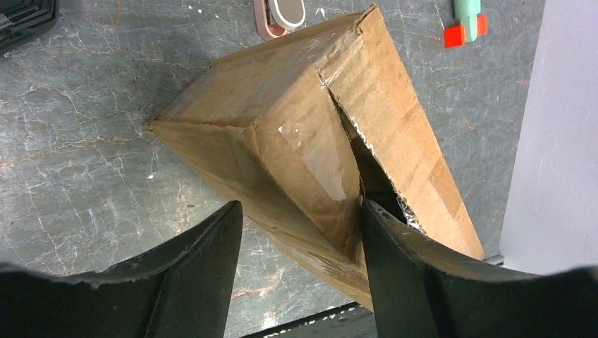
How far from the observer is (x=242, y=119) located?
0.109m

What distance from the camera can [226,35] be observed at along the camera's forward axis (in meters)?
0.248

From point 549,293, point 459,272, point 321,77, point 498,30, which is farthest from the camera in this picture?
point 498,30

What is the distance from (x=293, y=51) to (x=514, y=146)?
692mm

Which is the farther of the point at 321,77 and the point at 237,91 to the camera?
the point at 237,91

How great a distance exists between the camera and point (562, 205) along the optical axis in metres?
0.624

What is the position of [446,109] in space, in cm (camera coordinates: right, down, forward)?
(21.7, -9.3, 46.4)

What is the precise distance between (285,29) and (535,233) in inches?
28.06

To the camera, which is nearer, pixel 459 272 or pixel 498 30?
pixel 459 272

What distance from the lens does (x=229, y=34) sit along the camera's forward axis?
24.9 centimetres

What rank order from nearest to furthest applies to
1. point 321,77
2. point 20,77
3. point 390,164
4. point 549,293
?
point 549,293 < point 321,77 < point 390,164 < point 20,77

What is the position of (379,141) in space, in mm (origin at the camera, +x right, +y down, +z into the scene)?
(32, -12, 132)

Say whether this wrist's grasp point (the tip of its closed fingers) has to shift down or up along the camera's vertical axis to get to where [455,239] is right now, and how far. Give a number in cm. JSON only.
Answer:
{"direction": "down", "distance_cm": 2.3}

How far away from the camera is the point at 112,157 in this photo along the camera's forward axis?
213 mm

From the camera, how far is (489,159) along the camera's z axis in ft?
1.929

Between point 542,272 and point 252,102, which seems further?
point 542,272

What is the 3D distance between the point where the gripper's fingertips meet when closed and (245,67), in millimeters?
82

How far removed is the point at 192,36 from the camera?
0.763 feet

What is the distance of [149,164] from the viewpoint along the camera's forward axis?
22.9cm

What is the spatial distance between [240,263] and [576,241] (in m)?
0.689

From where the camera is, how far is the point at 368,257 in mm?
126

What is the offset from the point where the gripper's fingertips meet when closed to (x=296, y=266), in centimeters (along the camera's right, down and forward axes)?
(-0.6, 8.6, 18.2)

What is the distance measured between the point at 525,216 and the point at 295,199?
749mm

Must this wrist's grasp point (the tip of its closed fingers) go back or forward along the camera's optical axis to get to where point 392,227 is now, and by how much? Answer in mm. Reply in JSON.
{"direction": "back", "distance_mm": 44}

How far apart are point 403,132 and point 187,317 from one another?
11.3cm

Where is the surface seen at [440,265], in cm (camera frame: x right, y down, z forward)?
(3.3, 2.3, 7.2)

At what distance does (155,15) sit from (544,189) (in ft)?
2.530
